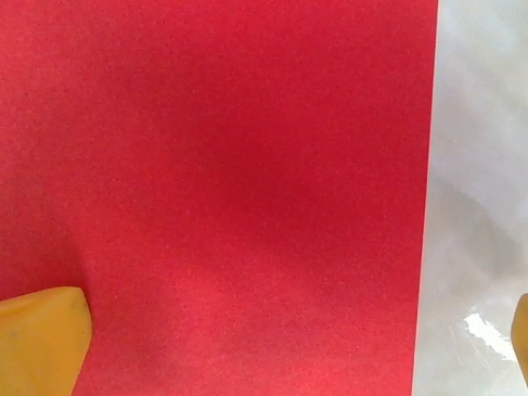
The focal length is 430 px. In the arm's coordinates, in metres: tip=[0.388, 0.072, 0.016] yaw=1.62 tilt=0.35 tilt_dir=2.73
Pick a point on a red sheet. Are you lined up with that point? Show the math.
Red sheet: pixel (195, 72)
Spot straight below the gripper: (298, 300)
Error right in the image ~ -0.022 m
Error up in the image ~ 0.051 m
Image right, in the arm's axes = (cos(yaw), sin(yaw)) = (cos(1.62), sin(1.62)) = (-0.049, 0.999)
Image up, in the arm's axes = (-sin(yaw), cos(yaw)) = (-0.999, -0.049)
Move = error right * image right + error up * image up = -0.022 * (-0.049, 0.999) + 0.051 * (-0.999, -0.049) = (-0.050, -0.024) m
Target = tip + move = (0.388, 0.072) + (-0.050, -0.024) = (0.338, 0.048) m
Length of the move = sqrt((-0.050)**2 + (-0.024)**2) = 0.055 m
Lined up (within 0.02 m)? 0.055 >= 0.02, so no
